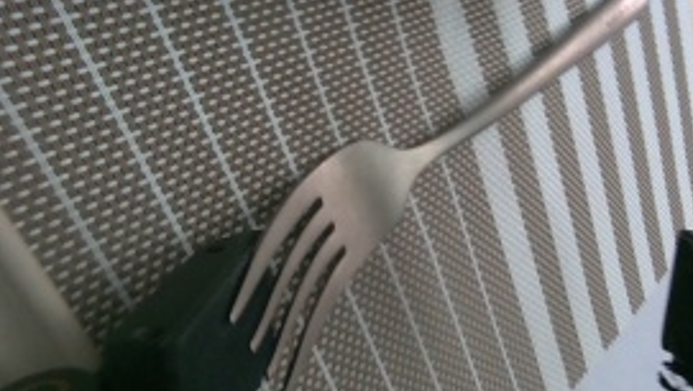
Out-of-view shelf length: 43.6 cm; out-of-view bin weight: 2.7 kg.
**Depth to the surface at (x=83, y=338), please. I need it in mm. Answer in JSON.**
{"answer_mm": 85}

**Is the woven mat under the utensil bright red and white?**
No, the mat is brown and white.

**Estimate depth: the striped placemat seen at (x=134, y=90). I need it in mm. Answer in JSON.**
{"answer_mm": 91}

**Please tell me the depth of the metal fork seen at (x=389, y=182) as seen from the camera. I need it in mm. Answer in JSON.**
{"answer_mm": 123}

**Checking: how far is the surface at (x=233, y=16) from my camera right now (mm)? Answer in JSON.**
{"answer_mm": 100}

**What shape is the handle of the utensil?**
Long, thin and straight

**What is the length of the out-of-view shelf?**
43.6 cm

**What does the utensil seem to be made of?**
Metal

